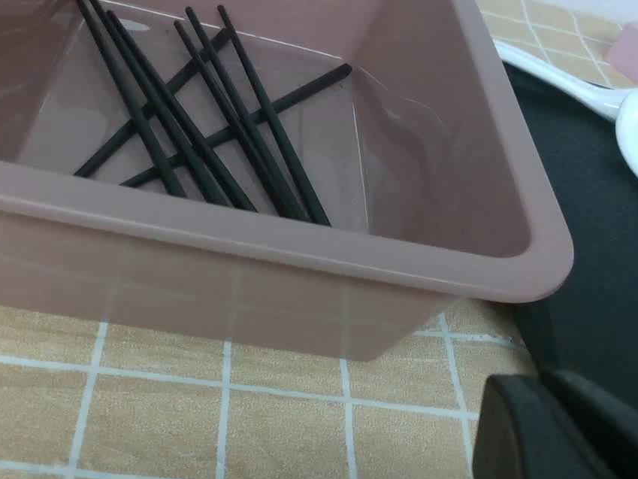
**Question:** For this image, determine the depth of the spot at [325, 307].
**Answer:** 24.1 cm.

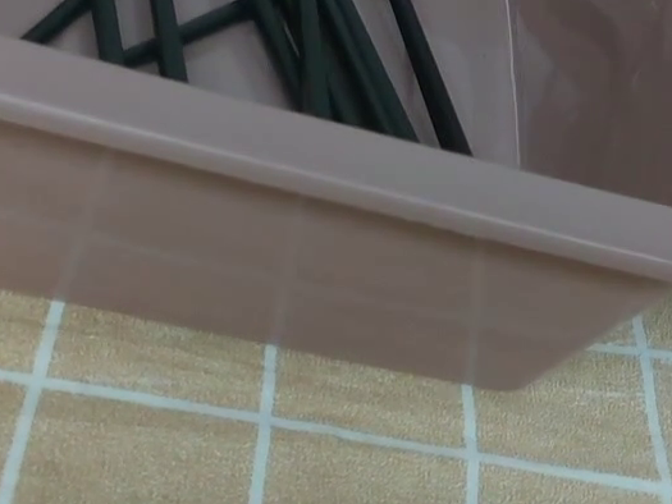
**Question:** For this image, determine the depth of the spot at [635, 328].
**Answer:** 31.7 cm.

